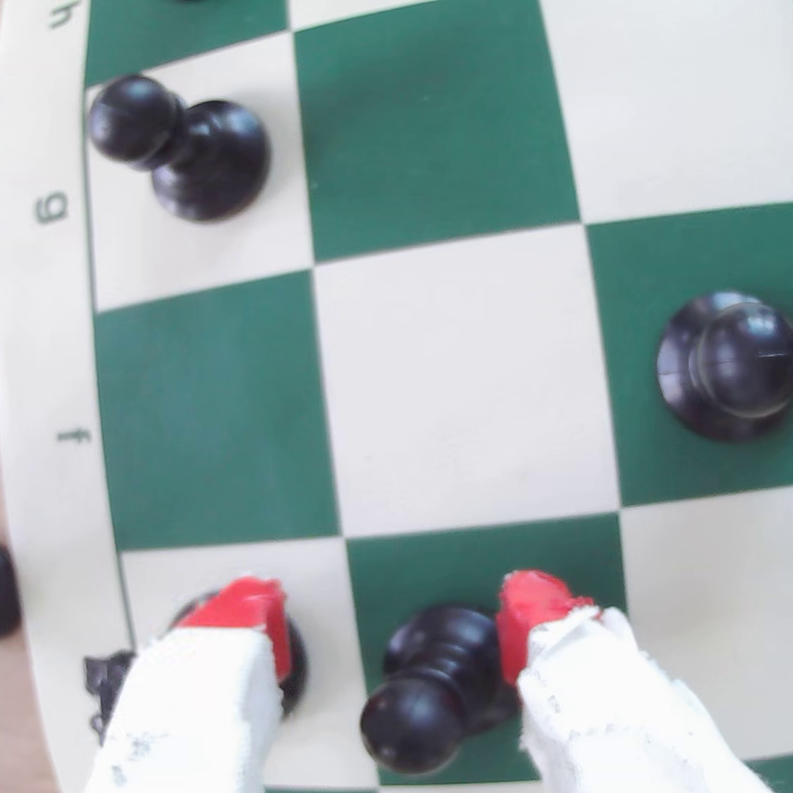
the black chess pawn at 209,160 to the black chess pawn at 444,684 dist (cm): 8
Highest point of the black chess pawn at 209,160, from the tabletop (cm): 3
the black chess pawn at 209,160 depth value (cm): 12
